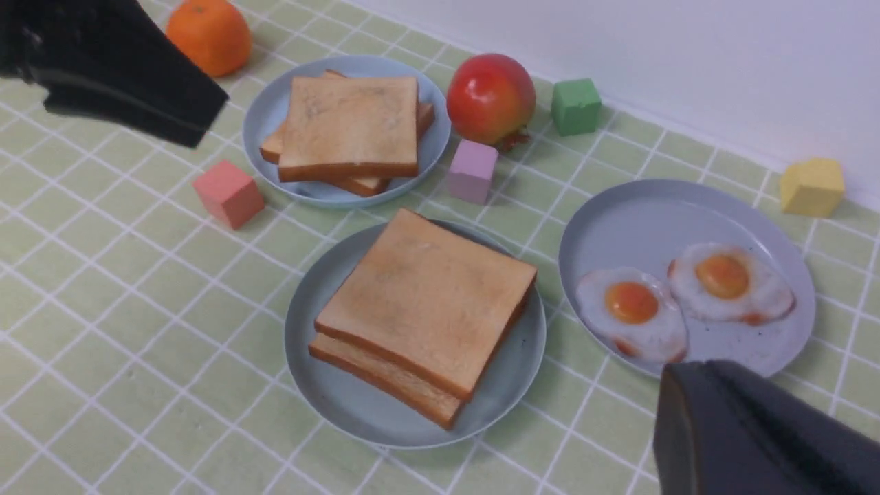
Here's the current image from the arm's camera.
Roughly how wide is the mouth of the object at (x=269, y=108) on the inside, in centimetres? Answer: 17.5 centimetres.
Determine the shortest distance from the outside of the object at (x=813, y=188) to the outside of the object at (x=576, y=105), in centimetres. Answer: 16.0 centimetres.
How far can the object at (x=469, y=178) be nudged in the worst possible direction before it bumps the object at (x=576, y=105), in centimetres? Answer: 8.4 centimetres.
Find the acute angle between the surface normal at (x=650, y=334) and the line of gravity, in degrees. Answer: 7°.
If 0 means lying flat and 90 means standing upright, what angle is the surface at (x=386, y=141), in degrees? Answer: 1°.
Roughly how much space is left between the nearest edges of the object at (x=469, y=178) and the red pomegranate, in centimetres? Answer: 1.1 centimetres.
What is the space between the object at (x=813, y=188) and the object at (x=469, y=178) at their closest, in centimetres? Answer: 23.7 centimetres.
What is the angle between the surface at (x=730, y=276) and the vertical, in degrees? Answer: 86°.
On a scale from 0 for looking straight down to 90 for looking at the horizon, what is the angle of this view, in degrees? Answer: 36°.
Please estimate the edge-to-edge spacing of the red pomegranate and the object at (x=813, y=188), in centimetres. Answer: 21.2 centimetres.
